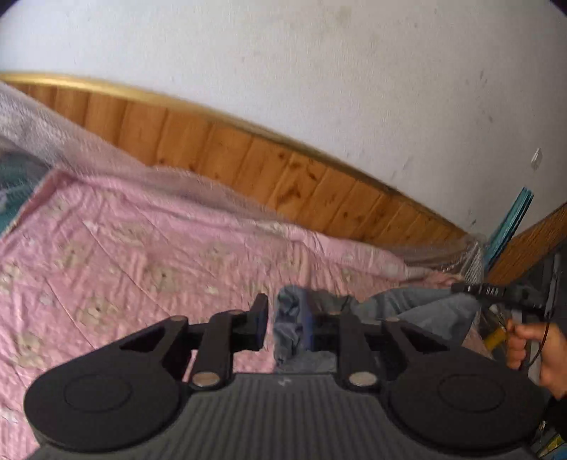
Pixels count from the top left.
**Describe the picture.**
A grey garment lies on a bed with a pink patterned cover, beside wooden panelling and a pale wall, while a hand at the right holds a black device near the cloth.

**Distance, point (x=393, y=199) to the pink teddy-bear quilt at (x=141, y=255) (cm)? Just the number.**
58.9

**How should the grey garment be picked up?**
Pinch a loose edge and lift gently.

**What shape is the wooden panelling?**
A long, flat strip.

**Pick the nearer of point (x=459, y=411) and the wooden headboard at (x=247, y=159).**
point (x=459, y=411)

